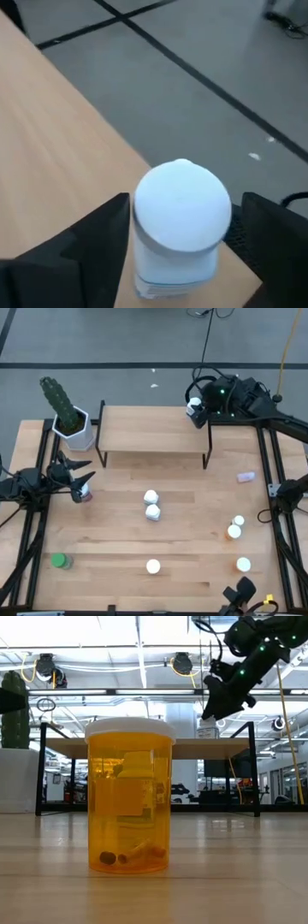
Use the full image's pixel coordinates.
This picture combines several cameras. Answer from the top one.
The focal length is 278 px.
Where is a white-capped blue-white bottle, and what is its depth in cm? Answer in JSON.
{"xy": [182, 224], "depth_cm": 10.4}
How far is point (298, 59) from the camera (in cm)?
198.2
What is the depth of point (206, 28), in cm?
214.3
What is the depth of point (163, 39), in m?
2.00
